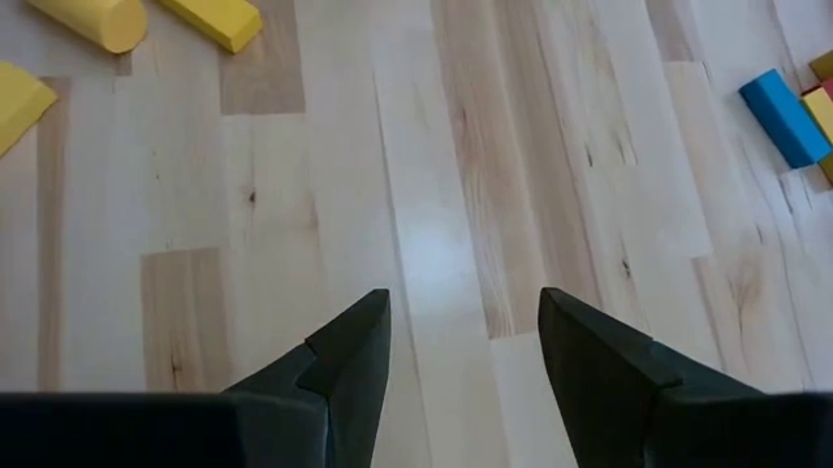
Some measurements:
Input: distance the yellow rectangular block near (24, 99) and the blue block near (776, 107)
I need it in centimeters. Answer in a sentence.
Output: The distance is about 47.0 cm.
